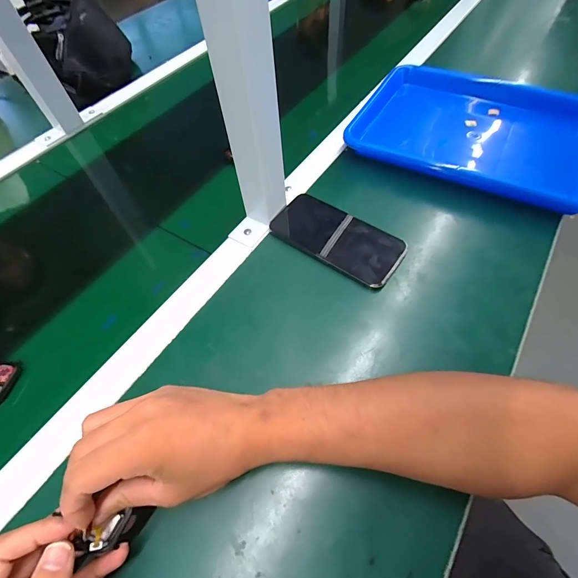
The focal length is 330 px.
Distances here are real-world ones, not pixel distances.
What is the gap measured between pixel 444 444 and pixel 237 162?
1.065 feet

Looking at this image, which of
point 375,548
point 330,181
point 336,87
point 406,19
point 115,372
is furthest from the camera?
point 406,19

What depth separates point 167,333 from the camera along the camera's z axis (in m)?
0.343

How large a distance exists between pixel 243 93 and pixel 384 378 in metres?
0.267

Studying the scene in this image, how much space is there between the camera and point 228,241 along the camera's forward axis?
41.1cm

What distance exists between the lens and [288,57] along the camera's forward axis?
1.538 metres

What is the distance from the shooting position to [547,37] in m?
0.752

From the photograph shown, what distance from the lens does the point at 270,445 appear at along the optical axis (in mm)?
223

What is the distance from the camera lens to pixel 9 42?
0.452 metres

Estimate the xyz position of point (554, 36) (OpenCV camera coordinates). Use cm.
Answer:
(59.4, -56.3, 72.7)

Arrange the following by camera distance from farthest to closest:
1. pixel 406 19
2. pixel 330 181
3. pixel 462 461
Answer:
1. pixel 406 19
2. pixel 330 181
3. pixel 462 461

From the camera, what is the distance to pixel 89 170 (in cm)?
62.4

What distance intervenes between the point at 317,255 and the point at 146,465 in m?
0.263

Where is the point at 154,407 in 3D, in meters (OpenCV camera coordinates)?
(-0.086, 0.076, 0.208)

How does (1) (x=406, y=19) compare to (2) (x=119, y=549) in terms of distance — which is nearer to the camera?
(2) (x=119, y=549)

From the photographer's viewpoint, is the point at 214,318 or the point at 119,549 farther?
the point at 214,318

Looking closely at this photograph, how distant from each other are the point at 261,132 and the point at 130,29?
60.7cm

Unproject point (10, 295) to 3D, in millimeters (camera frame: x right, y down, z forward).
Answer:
(-712, 16, 831)

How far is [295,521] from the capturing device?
25.4cm

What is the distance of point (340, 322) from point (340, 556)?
0.648 ft

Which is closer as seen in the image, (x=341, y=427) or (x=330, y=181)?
(x=341, y=427)

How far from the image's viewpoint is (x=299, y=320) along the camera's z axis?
352mm

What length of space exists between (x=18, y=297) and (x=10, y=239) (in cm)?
14.9
